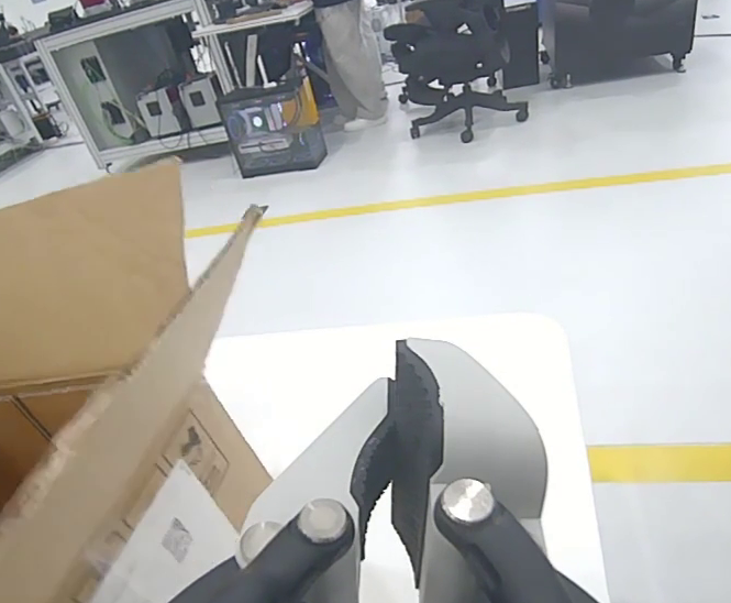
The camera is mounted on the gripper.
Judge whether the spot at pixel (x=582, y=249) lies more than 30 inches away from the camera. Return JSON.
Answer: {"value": true}
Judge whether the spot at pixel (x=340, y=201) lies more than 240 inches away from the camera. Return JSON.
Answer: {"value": false}
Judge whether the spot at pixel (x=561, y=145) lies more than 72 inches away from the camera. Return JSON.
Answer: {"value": true}
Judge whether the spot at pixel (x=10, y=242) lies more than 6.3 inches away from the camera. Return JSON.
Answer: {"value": true}
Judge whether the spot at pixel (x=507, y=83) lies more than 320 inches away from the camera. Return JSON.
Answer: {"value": false}
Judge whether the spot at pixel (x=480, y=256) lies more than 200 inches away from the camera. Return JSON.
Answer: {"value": false}
